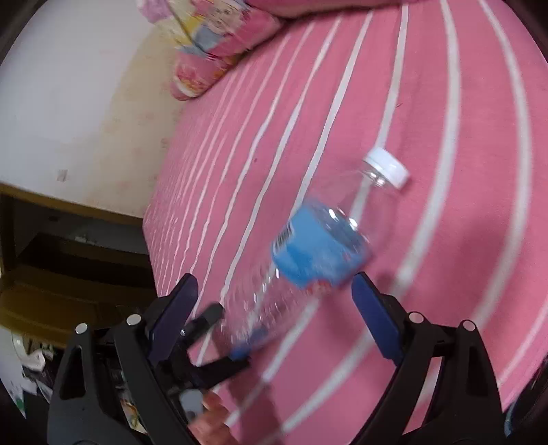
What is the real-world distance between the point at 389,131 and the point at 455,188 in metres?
0.079

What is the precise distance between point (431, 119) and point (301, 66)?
0.237 metres

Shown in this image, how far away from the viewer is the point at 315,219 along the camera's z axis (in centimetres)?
13.7

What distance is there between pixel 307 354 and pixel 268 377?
75 millimetres

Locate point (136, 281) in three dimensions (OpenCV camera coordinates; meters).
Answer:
(-1.850, 0.816, 2.289)

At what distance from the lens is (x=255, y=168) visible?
0.301 m

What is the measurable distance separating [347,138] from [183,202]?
47.4 centimetres

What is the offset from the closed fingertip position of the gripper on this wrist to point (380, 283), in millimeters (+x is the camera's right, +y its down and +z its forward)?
(78, 11, 10)

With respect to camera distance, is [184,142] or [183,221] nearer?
[183,221]

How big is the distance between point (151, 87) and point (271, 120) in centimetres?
146.6

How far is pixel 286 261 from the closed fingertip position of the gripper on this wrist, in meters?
0.018

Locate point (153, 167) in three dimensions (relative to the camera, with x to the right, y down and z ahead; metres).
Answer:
(-0.900, -0.387, 1.345)

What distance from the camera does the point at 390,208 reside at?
14.5 cm

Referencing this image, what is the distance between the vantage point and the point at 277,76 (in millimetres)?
316

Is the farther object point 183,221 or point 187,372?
point 183,221

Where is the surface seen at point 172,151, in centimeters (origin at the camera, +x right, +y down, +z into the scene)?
(-50.2, -33.9, 91.0)

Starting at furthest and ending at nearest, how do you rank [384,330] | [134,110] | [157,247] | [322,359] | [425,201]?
[134,110] → [157,247] → [322,359] → [425,201] → [384,330]

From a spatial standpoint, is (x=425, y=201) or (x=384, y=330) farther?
(x=425, y=201)

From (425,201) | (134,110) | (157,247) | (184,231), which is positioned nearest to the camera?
(425,201)

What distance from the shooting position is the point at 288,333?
7.73 inches

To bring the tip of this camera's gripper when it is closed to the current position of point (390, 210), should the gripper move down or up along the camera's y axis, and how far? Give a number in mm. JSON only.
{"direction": "up", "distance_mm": 44}

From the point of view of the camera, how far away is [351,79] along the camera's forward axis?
0.196 m

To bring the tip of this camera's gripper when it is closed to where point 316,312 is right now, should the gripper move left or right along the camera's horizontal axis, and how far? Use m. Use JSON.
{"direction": "right", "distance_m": 0.038}

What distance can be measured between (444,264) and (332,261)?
0.267 ft

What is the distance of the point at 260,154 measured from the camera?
0.983 feet

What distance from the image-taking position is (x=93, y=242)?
2.096 metres

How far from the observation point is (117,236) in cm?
260.1
